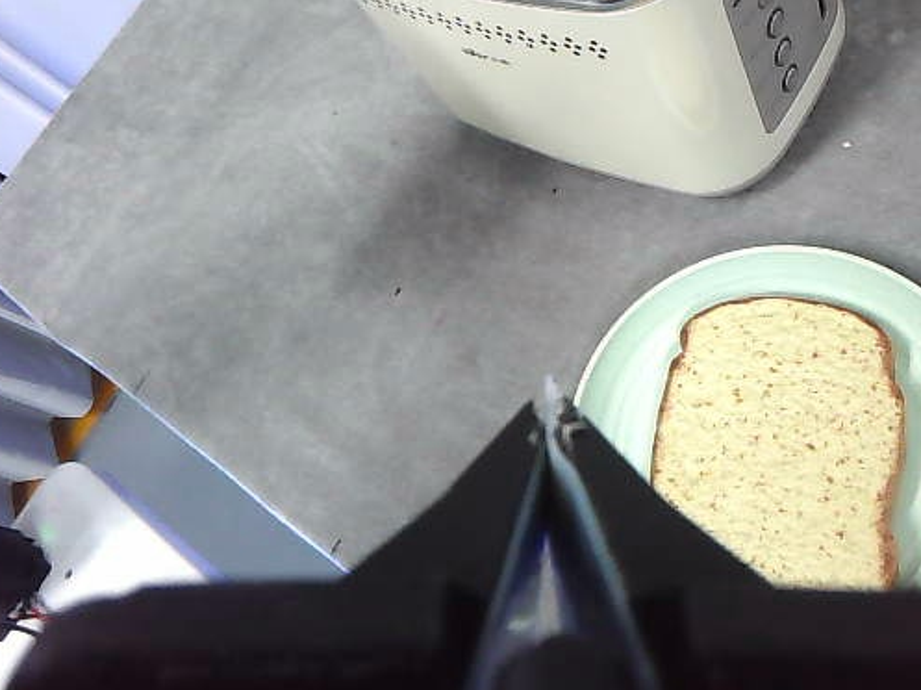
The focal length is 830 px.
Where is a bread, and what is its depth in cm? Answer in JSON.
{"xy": [781, 412], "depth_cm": 39.4}
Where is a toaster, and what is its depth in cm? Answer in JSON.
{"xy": [623, 12], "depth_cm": 34.4}
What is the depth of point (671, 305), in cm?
44.8
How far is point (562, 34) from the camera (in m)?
0.376
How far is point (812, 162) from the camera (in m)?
0.471
